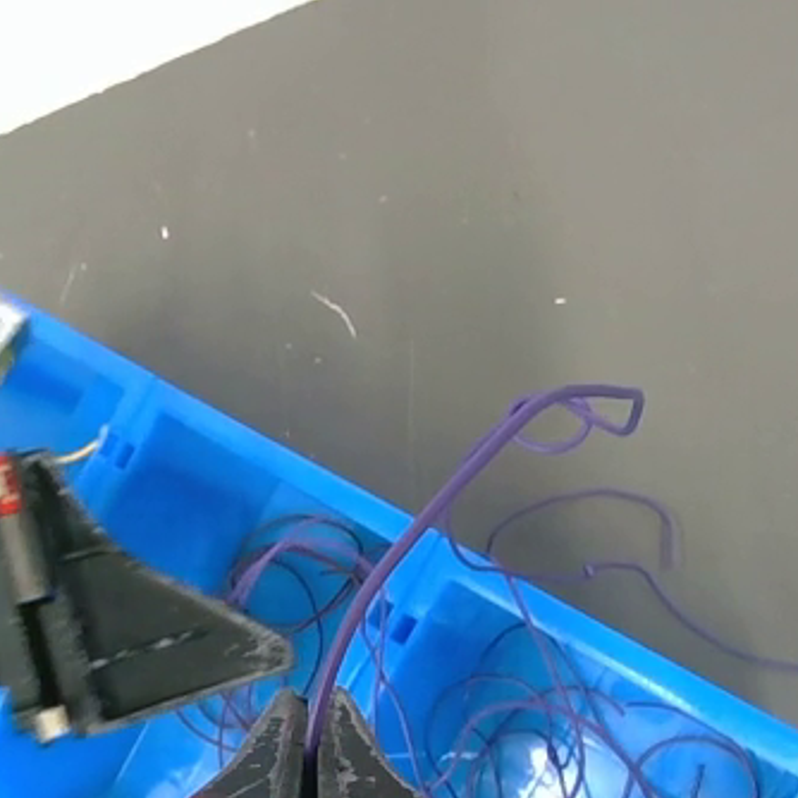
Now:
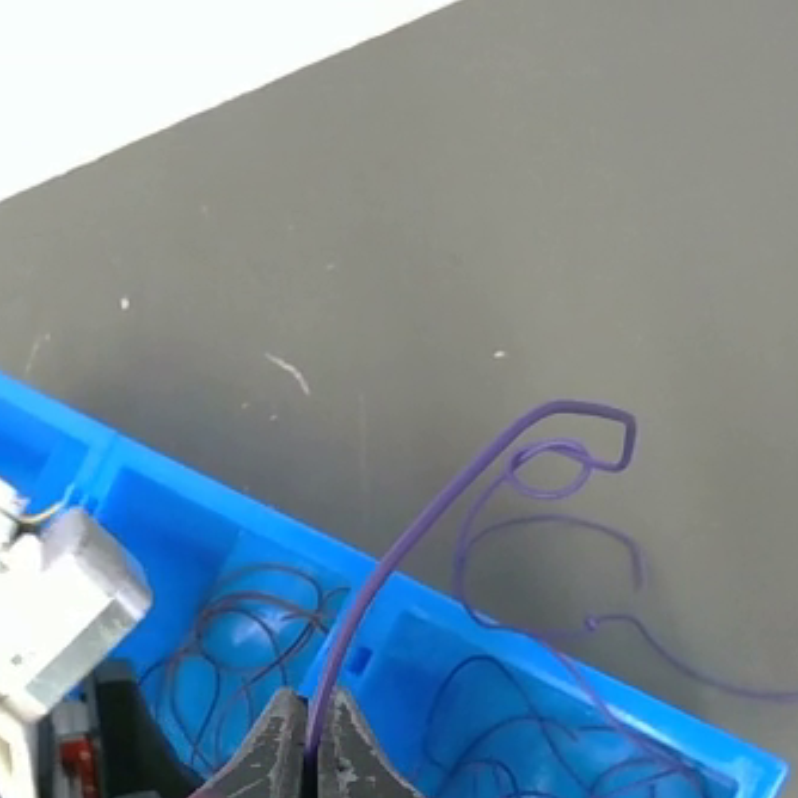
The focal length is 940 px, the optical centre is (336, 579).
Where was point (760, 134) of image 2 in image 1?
out of view
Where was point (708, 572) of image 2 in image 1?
[772, 544]
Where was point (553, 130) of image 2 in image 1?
[629, 55]
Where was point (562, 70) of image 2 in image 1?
out of view
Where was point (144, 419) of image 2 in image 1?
[182, 357]
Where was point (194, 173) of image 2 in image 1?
[240, 93]
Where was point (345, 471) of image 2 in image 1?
[390, 421]
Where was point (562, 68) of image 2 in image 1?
out of view
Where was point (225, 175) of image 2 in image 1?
[273, 97]
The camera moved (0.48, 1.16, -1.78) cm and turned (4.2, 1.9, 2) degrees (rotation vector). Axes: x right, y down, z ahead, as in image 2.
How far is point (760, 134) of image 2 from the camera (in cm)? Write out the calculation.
Same point in image 1: out of view, so can't triangulate
Depth by eye ≈ 44.7 cm
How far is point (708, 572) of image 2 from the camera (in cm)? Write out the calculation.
Same point in image 1: (772, 544)
Lens distortion: small
Without the rotation = (772, 544) rotated by (-4.2, -1.9, -2) degrees = (734, 599)
Parallax in y = 599 − 572 = 27 px
Pixels from centre = 599 − 579 = 20 px
Depth = (focal length × move down − pixels from centre × move ahead) / parallax = (940 × 1.16 − 20 × (-1.78)) / 27 = (1090.4 − (-35.6)) / 27 = 1126 / 27 = 41.7 cm
